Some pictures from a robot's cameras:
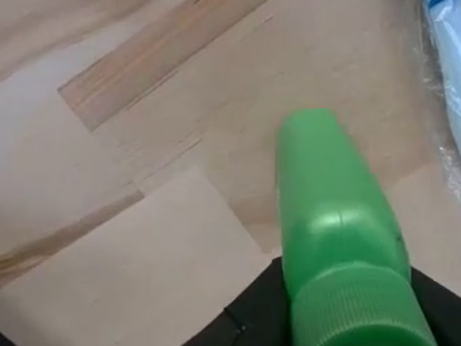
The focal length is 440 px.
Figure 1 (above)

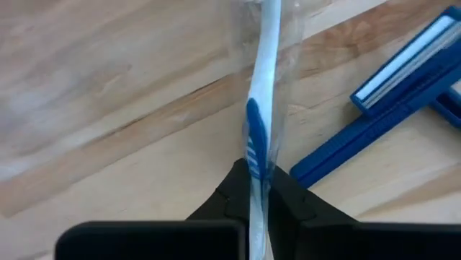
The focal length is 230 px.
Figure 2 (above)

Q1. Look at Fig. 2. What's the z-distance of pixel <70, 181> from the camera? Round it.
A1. 0.10 m

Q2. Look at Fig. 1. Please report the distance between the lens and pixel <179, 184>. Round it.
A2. 0.16 m

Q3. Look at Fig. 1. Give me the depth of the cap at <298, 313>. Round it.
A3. 0.07 m

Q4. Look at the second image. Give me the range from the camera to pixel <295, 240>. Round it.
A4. 0.06 m

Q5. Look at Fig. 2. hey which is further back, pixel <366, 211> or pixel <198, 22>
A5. pixel <366, 211>

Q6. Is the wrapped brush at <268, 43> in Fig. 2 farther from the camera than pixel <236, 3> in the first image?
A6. no

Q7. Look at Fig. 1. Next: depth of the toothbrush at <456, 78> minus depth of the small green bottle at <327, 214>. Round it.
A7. 0.06 m

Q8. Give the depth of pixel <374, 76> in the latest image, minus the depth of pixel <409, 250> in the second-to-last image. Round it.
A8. -0.08 m

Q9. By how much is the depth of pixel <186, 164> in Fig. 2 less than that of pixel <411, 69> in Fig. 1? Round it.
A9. 0.04 m

